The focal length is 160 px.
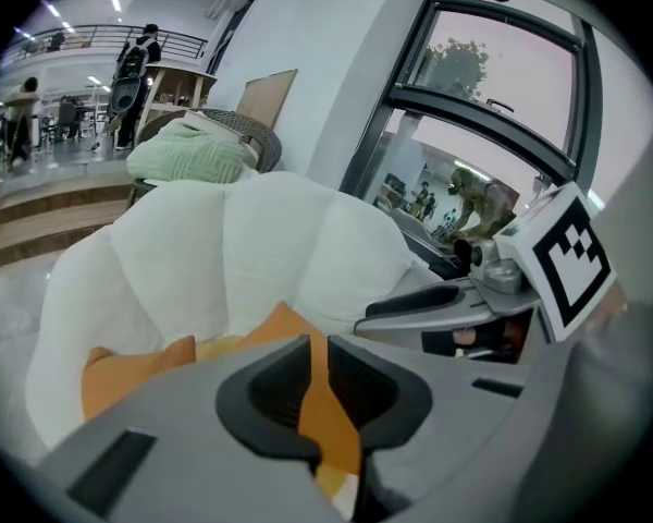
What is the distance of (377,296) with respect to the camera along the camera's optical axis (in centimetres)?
34.2

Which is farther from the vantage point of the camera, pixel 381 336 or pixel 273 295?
pixel 273 295

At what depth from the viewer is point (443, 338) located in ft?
0.297

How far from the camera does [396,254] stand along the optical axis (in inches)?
13.91

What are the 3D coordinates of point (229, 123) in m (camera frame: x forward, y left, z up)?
(0.528, 0.429, 0.613)

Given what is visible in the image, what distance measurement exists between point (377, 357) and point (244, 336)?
339mm

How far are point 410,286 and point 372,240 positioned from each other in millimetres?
129

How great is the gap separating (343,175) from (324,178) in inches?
5.03

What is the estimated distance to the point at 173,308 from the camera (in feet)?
0.757

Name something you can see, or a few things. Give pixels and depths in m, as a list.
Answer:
- wicker chair [259,136]: 0.577 m

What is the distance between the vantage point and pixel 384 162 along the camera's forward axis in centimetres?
88.1

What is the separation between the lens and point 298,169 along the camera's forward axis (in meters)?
0.604

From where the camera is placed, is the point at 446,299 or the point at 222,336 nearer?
the point at 446,299

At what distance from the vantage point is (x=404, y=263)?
352 millimetres

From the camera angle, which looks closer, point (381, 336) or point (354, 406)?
point (354, 406)

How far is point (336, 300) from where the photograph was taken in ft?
1.110

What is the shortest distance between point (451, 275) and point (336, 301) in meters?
0.391

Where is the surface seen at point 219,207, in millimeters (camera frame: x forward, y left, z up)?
(297, 225, 113)
